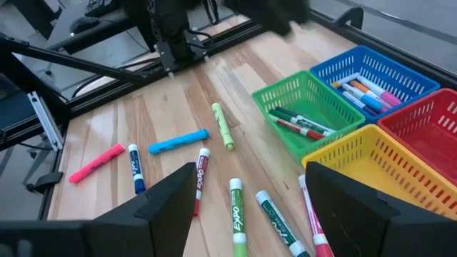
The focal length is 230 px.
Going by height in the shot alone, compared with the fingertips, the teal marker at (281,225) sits lower.
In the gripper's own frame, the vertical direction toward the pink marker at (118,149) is down.
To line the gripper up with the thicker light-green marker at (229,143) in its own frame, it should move 1.1 centimeters left and 11.0 centimeters down.
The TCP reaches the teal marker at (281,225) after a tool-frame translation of 5.5 centimeters right, 16.1 centimeters down and 13.6 centimeters forward.
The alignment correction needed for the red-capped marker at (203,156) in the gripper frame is 5.5 centimeters left and 12.8 centimeters down.
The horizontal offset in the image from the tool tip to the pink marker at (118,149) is 24.1 centimeters left.
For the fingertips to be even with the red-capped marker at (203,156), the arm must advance 26.3 centimeters.
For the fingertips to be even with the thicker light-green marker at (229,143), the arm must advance 27.7 centimeters.
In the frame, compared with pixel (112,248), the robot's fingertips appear higher.
